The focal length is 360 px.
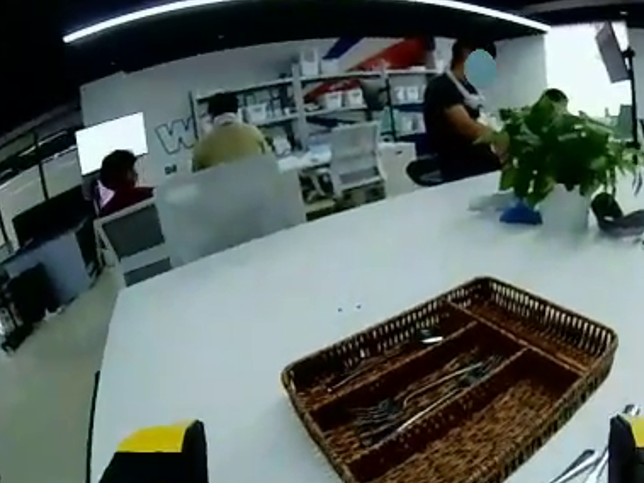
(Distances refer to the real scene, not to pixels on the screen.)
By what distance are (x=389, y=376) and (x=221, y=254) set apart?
0.809 m

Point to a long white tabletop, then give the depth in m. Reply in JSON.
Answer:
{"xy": [242, 315], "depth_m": 0.678}

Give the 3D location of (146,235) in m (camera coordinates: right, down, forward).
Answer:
(-0.932, -0.048, 1.740)

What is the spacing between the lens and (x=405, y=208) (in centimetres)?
114.9

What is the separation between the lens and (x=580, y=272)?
1.790 feet

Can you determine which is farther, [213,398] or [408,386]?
[213,398]

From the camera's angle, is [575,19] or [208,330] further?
[575,19]

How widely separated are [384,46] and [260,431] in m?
6.080

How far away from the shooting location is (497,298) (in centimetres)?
50.1

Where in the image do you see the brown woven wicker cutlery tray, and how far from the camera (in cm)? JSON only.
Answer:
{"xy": [581, 344], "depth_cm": 36.2}

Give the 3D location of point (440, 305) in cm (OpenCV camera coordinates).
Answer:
(17.3, 9.3, 49.9)

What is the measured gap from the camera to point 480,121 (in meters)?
1.601

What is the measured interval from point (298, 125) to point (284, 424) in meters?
5.327

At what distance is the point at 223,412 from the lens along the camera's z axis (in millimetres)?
433

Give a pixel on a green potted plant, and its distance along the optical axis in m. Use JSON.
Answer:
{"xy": [563, 157], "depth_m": 0.625}

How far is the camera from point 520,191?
2.422 feet

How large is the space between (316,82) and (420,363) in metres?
5.487

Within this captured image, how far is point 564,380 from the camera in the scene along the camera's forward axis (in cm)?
30.4

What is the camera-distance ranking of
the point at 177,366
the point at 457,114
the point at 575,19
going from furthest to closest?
1. the point at 575,19
2. the point at 457,114
3. the point at 177,366

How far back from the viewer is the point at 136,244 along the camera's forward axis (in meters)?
1.729
